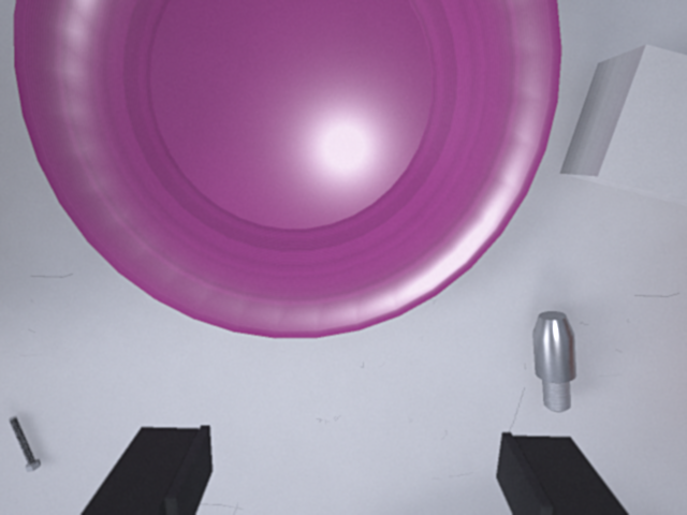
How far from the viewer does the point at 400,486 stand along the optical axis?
0.615 ft

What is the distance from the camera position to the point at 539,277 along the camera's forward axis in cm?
16.7

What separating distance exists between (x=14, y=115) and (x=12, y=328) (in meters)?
0.081

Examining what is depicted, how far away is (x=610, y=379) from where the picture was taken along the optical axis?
0.175 metres

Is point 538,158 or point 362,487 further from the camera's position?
point 362,487

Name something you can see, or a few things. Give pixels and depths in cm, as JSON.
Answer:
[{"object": "block", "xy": [634, 126], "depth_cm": 13.1}, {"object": "plate", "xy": [289, 145], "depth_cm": 15.5}, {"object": "plug", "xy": [555, 358], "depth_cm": 15.9}, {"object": "bolt", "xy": [24, 445], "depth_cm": 18.4}]

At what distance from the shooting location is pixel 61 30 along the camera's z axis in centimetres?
13.9

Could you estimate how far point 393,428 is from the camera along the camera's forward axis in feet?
0.596

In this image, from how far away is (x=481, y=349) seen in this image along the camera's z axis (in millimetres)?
174

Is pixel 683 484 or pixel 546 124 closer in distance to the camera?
pixel 546 124

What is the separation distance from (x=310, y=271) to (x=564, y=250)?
3.62 inches

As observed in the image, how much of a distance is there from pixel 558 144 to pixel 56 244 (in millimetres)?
185

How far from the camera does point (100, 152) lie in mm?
149

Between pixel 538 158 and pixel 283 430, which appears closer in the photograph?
pixel 538 158

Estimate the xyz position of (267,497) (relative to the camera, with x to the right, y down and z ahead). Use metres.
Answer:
(-0.032, 0.100, 0.190)

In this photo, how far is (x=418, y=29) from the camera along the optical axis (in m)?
0.146

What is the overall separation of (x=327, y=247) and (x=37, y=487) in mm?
163

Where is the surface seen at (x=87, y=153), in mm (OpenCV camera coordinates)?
(-83, -34, 148)
